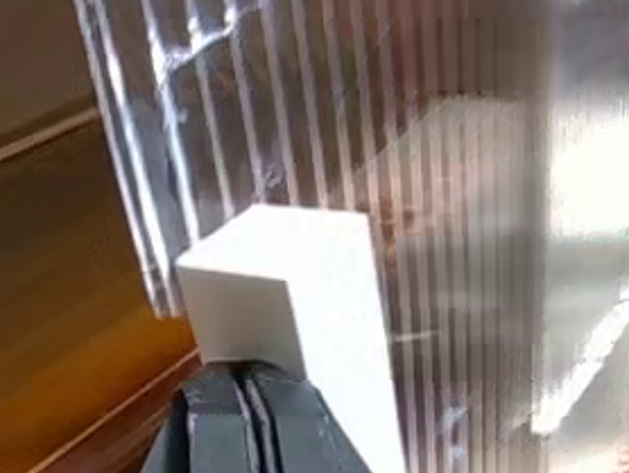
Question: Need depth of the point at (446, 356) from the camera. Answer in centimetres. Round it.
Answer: 17 cm.

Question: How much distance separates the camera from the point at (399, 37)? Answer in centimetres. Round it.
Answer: 15 cm.

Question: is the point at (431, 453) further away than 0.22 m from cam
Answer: No.

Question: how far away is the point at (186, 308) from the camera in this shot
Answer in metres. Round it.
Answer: 0.11 m.

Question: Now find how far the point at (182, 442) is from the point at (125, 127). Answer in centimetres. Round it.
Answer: 4 cm.

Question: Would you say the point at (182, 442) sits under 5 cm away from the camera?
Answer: No.

